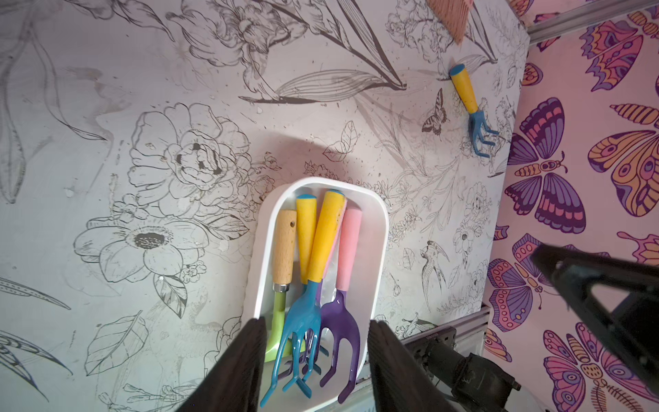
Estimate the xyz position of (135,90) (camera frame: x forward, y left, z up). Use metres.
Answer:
(0.198, 0.157, 0.090)

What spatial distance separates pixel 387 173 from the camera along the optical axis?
14.58 inches

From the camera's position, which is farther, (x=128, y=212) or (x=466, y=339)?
(x=466, y=339)

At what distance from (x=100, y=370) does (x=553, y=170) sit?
89.6 centimetres

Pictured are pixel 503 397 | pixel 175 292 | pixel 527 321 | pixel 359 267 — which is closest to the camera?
pixel 175 292

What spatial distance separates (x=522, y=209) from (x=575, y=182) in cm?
11.5

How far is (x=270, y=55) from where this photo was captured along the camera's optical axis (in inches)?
9.96

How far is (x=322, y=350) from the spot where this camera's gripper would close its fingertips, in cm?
25.9

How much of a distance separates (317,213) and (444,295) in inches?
15.74

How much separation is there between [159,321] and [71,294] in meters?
0.072

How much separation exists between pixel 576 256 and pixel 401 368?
17.8 centimetres

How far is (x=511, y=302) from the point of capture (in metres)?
0.625

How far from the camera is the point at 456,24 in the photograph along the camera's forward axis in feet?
1.338

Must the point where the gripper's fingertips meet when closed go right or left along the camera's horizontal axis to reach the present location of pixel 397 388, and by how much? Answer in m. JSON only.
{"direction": "right", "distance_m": 0.022}

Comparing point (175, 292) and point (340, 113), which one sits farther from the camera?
point (340, 113)

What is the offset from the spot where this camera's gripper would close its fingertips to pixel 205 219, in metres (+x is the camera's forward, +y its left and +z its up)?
(0.143, 0.117, 0.034)

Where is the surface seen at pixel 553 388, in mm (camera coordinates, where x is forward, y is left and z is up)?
(549, -561, -414)

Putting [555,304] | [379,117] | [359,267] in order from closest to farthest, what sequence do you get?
[359,267]
[379,117]
[555,304]

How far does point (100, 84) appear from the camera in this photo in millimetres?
186

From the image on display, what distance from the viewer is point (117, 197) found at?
200 millimetres

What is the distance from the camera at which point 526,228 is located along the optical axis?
0.612 m

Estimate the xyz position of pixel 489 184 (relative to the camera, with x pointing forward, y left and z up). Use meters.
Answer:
(0.565, -0.420, 0.042)

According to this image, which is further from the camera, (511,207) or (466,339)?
(511,207)

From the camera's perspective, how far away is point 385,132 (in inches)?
14.09

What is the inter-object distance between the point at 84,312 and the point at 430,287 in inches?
20.55

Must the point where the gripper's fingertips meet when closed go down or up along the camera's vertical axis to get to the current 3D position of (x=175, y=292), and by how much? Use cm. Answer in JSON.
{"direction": "down", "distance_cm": 3.5}

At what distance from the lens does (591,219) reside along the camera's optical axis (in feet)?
1.715
